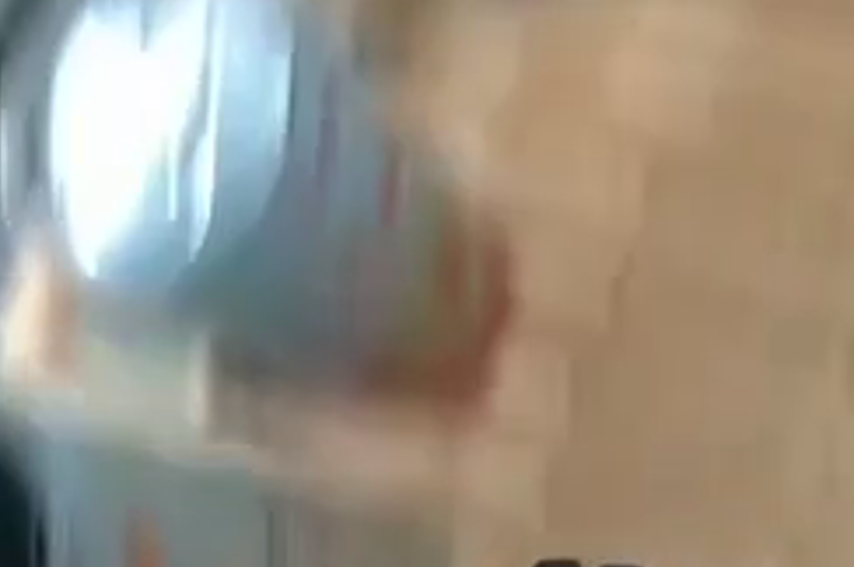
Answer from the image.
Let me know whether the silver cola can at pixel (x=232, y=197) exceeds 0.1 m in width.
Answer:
no
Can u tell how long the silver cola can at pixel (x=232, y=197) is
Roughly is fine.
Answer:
0.10 m
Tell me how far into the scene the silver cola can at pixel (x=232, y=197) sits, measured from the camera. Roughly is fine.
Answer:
0.18 m
